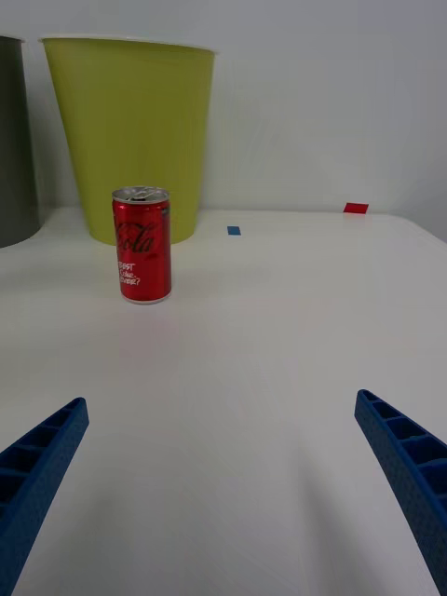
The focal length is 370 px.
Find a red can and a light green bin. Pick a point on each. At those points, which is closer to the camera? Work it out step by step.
Red can: at (142, 243), depth ~ 32.7 cm
Light green bin: at (129, 131), depth ~ 40.2 cm
Depths: 32.7 < 40.2
Closer: red can
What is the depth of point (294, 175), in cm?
63.4
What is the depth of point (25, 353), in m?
0.294
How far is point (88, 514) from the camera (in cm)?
18.9
